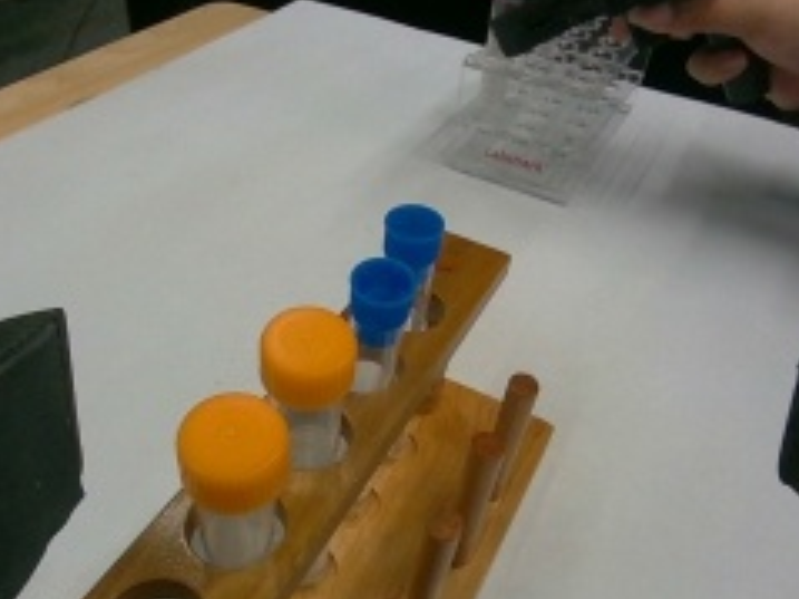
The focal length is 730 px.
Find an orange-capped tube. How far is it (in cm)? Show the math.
Pixel: (235, 463)
Edge pixels: (184, 484), (284, 475)
Apparent span = sqrt((284 - 184)**2 + (484 - 475)**2) = 100 px
Real span ~ 1.8 cm
Distance from the camera = focal length * real span / apparent span = 730 * 1.8 / 100 = 13.1 cm
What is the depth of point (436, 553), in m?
0.185
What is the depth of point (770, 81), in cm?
39.1
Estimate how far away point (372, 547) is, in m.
0.241
